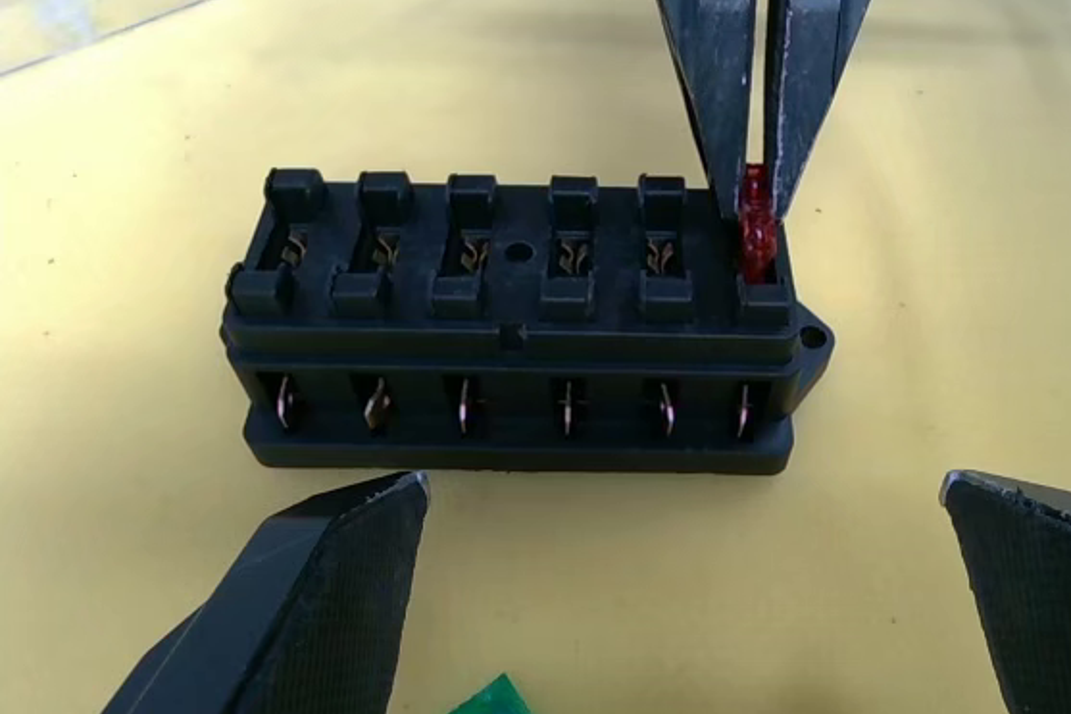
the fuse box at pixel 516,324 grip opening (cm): 5.1
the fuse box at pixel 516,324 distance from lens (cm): 12.0
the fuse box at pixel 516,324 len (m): 0.104
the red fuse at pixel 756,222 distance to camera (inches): 4.8
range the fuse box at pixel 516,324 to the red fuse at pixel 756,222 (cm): 4.2
